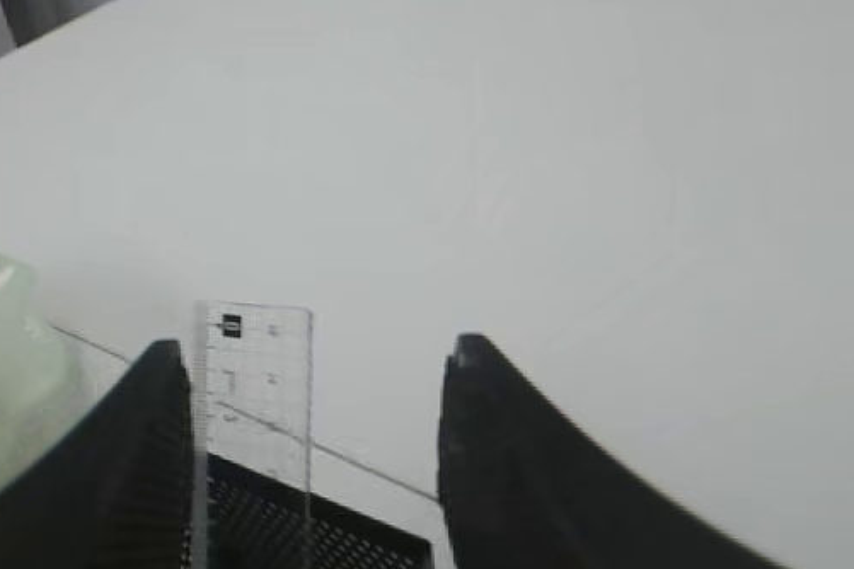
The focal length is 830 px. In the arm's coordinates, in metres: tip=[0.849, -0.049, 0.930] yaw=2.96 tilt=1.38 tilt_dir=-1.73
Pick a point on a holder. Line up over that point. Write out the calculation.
Holder: at (333, 559)
Spot straight below the gripper: below the image
Error right in the image ≈ -0.005 m
Error up in the image ≈ 0.015 m
Image right, in the arm's axes = (cos(yaw), sin(yaw)) = (cos(2.96), sin(2.96)) = (-0.984, 0.181)
Image up, in the arm's axes = (-sin(yaw), cos(yaw)) = (-0.181, -0.984)
Move = error right × image right + error up × image up = -0.005 × (-0.984, 0.181) + 0.015 × (-0.181, -0.984) = (0.002, -0.016) m
Target = tip + move = (0.849, -0.049) + (0.002, -0.016) = (0.851, -0.065) m
Distance to move = √(0.002² + (-0.016)²) = 0.016 m
Lined up to begin with (within 0.02 m)? 0.016 < 0.02, so yes
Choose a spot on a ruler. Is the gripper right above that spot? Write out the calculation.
Ruler: at (256, 442)
Spot straight below the gripper: below the image
Error right in the image ≈ -0.018 m
Error up in the image ≈ 0.030 m
Image right, in the arm's axes = (cos(yaw), sin(yaw)) = (cos(2.96), sin(2.96)) = (-0.984, 0.181)
Image up, in the arm's axes = (-sin(yaw), cos(yaw)) = (-0.181, -0.984)
Move = error right × image right + error up × image up = -0.018 × (-0.984, 0.181) + 0.030 × (-0.181, -0.984) = (0.012, -0.033) m
Target = tip + move = (0.849, -0.049) + (0.012, -0.033) = (0.861, -0.082) m
Distance to move = √(0.012² + (-0.033)²) = 0.035 m
Lined up (within 0.02 m)? 0.035 ≥ 0.02, so no
